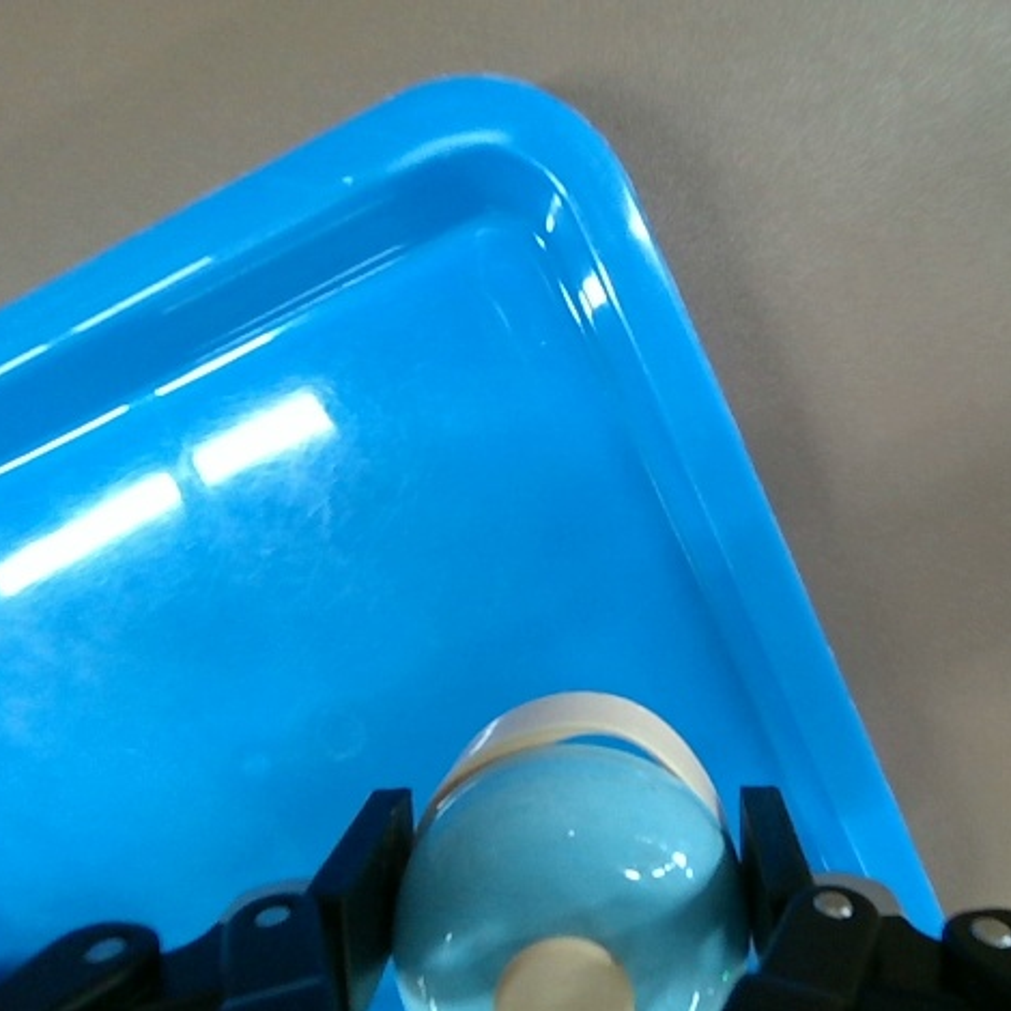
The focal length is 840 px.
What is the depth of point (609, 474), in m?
0.217
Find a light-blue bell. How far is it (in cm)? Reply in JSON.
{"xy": [573, 883], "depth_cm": 12.4}
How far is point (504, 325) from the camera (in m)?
0.211
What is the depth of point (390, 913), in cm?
13.6
